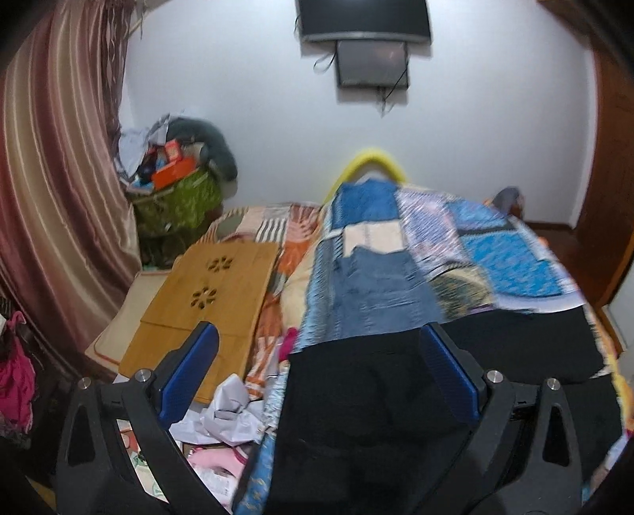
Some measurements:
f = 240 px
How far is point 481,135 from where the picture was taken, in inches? 46.9 in
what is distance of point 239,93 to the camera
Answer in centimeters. 119.2 cm
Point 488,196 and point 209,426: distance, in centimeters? 197.1 cm
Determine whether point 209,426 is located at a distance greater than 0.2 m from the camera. Yes
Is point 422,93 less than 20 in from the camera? No
